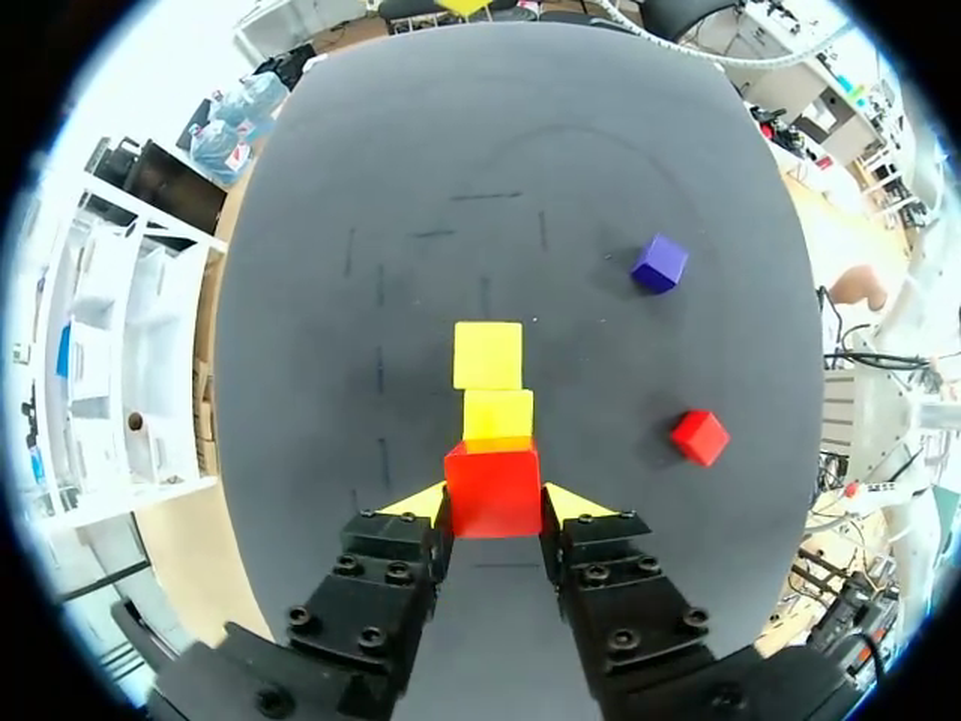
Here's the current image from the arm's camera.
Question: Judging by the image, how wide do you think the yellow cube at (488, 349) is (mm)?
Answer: 30 mm

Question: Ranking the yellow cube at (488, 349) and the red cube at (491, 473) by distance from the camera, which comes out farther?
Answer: The yellow cube

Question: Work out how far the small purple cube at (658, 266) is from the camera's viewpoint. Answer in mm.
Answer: 195 mm

